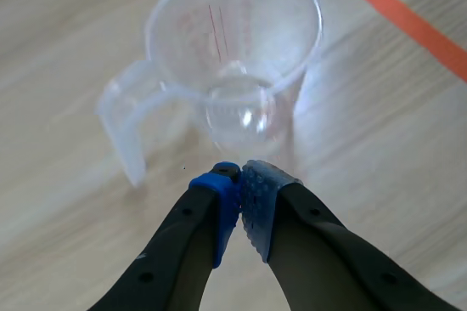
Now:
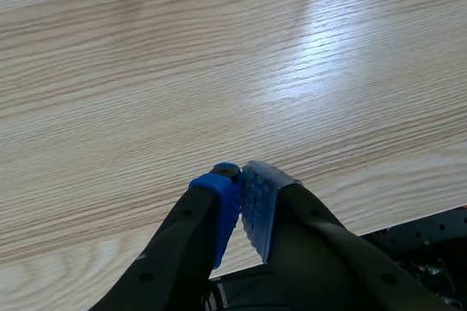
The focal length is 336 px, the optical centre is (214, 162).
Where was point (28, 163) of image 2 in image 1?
out of view
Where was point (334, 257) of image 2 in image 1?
on the gripper
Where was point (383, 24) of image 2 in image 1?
[365, 144]
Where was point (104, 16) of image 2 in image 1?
[116, 211]
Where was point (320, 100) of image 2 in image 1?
hidden
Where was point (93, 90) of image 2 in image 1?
hidden
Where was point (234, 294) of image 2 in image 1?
out of view
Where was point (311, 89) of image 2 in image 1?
hidden
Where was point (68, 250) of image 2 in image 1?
out of view
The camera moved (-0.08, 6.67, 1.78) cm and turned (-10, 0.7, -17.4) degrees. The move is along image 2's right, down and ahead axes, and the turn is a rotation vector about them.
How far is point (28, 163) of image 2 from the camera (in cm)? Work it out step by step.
In image 1: out of view, so can't triangulate
Depth by eye ~ 19.6 cm
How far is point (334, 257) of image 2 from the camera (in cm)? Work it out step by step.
In image 1: it moves with the camera, so can't triangulate
Depth by eye ~ 7.4 cm
